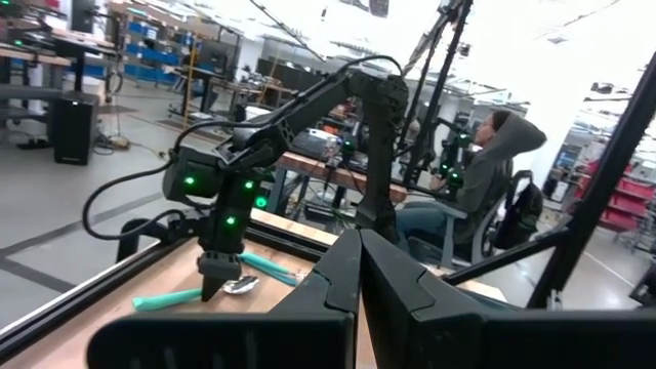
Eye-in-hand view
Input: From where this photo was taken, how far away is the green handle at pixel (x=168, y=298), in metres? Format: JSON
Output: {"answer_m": 0.48}
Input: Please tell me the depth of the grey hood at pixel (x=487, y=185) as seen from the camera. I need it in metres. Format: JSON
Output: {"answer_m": 1.62}
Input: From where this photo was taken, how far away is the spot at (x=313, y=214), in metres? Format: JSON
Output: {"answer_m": 2.76}
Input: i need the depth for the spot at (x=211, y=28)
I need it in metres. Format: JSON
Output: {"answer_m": 5.09}
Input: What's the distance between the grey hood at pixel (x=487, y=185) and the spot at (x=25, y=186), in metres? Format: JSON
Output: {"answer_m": 3.10}
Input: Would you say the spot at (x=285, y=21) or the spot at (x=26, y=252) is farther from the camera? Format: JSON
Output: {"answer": "spot at (x=285, y=21)"}
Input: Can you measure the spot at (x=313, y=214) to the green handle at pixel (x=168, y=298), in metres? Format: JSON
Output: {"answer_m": 2.28}
